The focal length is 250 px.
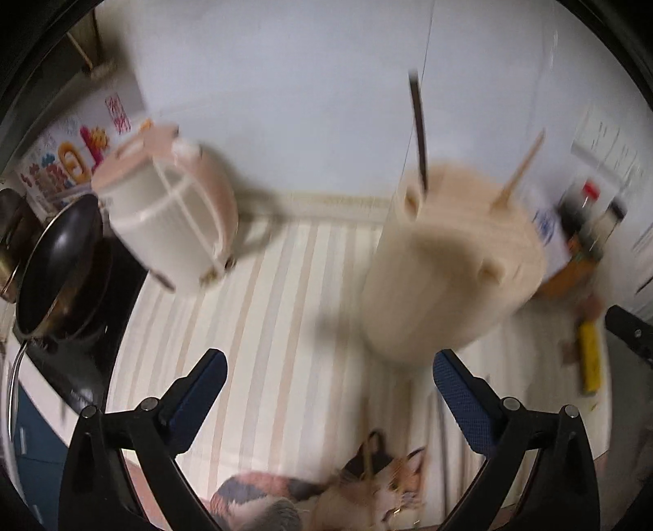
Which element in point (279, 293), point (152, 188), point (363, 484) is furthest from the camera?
point (279, 293)

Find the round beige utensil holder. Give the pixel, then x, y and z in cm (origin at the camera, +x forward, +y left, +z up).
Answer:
[449, 277], at (14.2, -7.1, 0.0)

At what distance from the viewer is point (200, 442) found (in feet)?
0.842

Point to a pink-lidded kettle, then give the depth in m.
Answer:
(171, 212), 0.240 m

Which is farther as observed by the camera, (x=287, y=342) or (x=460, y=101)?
(x=287, y=342)

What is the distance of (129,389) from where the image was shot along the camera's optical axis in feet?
0.919

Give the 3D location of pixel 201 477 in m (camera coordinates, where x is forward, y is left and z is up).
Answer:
(0.229, 0.179, -0.272)

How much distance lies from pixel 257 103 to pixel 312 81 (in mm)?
77

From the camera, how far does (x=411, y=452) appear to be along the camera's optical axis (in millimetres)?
257

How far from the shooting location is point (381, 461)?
25.3cm

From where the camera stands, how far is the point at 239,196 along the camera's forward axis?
40.5 cm

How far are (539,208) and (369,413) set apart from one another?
341 millimetres

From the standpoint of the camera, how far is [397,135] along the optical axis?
283 millimetres

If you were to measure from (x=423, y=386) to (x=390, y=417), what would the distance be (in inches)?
2.43

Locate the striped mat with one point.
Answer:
(261,326)

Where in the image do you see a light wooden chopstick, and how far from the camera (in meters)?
(520, 171), 0.160 meters

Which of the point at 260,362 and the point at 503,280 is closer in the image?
the point at 503,280

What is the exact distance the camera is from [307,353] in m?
0.327

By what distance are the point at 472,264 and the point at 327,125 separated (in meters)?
0.250

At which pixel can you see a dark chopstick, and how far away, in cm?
(419, 130), 15.3 cm

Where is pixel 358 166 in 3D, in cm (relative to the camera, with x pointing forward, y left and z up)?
(33.6, -3.8, 16.1)

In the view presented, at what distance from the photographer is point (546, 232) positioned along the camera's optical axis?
222 millimetres
